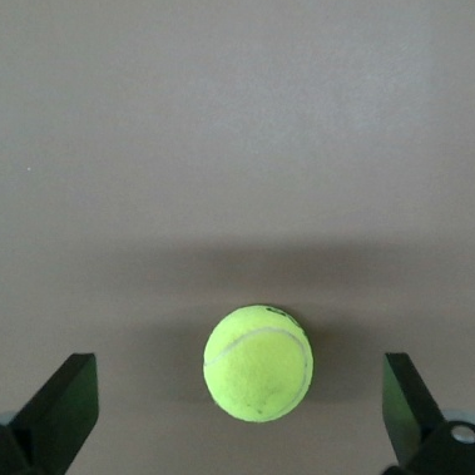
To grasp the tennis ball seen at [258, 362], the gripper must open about 65 millimeters.
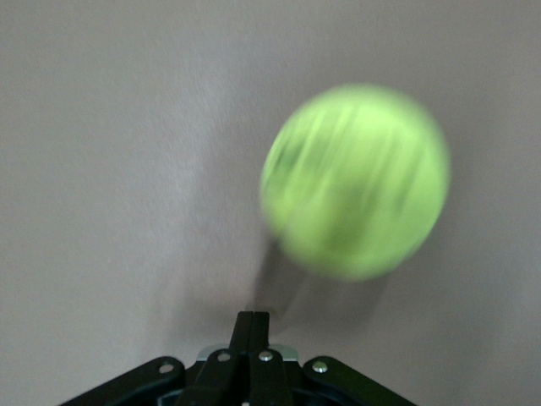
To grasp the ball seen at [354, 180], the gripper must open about 84 millimeters.
